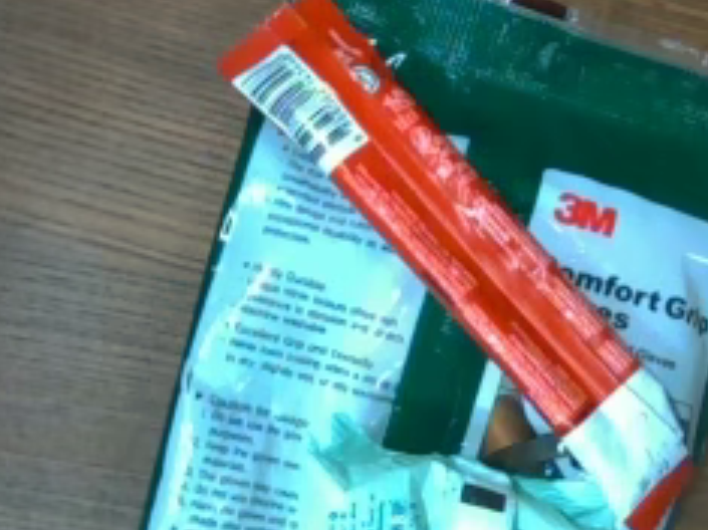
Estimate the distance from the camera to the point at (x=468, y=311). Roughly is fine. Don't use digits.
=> twenty-three centimetres
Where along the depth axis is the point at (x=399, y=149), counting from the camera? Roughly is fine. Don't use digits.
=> twenty-four centimetres
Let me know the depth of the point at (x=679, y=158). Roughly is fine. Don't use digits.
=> twenty-five centimetres
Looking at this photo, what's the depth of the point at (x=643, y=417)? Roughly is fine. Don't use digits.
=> twenty-two centimetres
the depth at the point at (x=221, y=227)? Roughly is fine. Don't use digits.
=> twenty-five centimetres
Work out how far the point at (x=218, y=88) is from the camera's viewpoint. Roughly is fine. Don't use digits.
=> twenty-six centimetres
